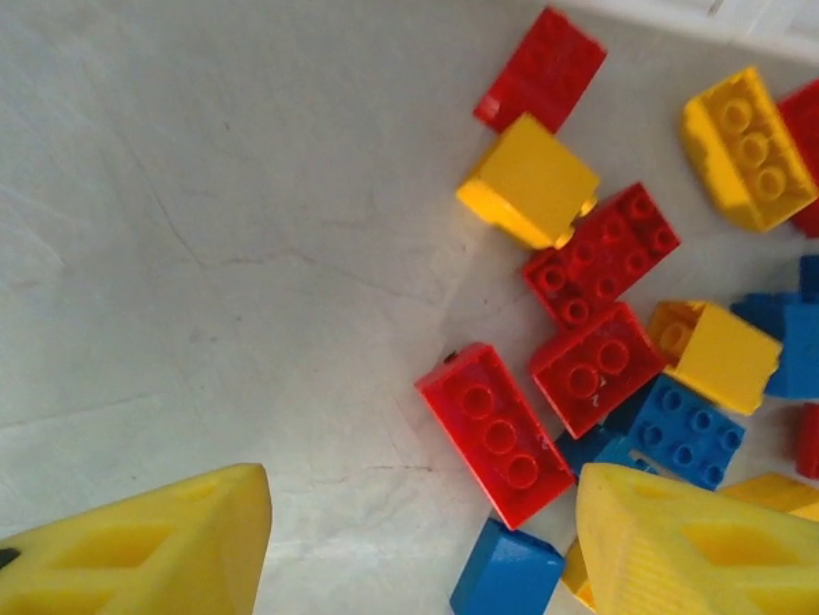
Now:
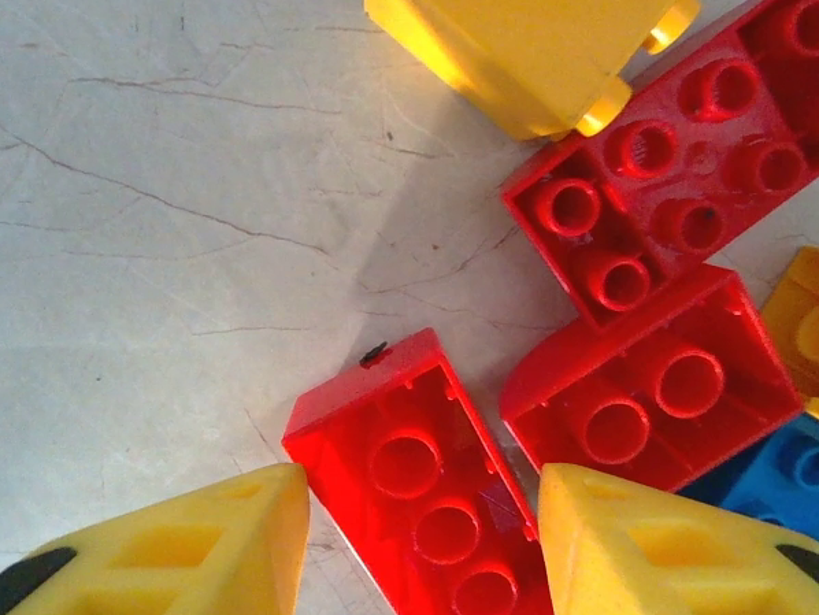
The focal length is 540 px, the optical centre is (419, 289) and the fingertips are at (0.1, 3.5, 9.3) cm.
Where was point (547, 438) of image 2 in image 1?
[550, 385]
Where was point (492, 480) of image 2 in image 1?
[521, 409]
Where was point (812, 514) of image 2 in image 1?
[676, 427]
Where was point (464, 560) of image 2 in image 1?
[509, 451]
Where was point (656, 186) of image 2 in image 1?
[587, 269]
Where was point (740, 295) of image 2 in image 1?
[627, 314]
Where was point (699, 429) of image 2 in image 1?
[619, 379]
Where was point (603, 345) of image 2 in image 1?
[571, 339]
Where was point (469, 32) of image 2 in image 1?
[508, 202]
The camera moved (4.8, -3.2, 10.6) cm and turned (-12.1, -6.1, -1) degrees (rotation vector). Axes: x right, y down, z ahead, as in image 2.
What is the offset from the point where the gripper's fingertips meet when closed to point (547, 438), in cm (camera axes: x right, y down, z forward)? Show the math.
Match in image 1: (550, 385)
Lens distortion: small
Corrected for the turn = (550, 385) rotated by (12.1, 6.1, 1) degrees = (610, 274)
Disparity in y = 274 - 438 = -164 px
Pixels from centre = 274 - 289 = -15 px
Depth = (focal length · move down - pixels from centre · move ahead) / disparity = (540 · (-3.2) - (-15) · 10.6) / (-164) = (-1728 - (-159)) / (-164) = -1569 / (-164) = 9.6 cm
Right of the camera = (x - centre x) · depth / focal length = (547 - 419) · 9.6 / 540 = 2.3 cm
Down from the camera = (y - centre y) · depth / focal length = (438 - 289) · 9.6 / 540 = 2.6 cm
From the fingertips = (right, down, depth) - fingertips = (2.3, 2.6, 9.6) - (0.1, 3.5, 9.3) = (2.2, -0.9, 0.3) cm
Is that point where the fingertips would close? maybe
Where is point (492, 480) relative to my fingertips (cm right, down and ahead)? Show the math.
Match in image 1: (521, 409)
Lens distortion: small
Corrected for the turn = (521, 409) rotated by (12.1, 6.1, 1) degrees = (578, 297)
Disparity in y = 297 - 480 = -183 px
Pixels from centre = 297 - 289 = 8 px
Depth = (focal length · move down - pixels from centre · move ahead) / disparity = (540 · (-3.2) - 8 · 10.6) / (-183) = (-1728 - 84.8) / (-183) = -1812.8 / (-183) = 9.9 cm
Right of the camera = (x - centre x) · depth / focal length = (492 - 419) · 9.9 / 540 = 1.3 cm
Down from the camera = (y - centre y) · depth / focal length = (480 - 289) · 9.9 / 540 = 3.5 cm
From the fingertips = (right, down, depth) - fingertips = (1.3, 3.5, 9.9) - (0.1, 3.5, 9.3) = (1.2, 0.0, 0.6) cm
Is that point where the fingertips would close? maybe
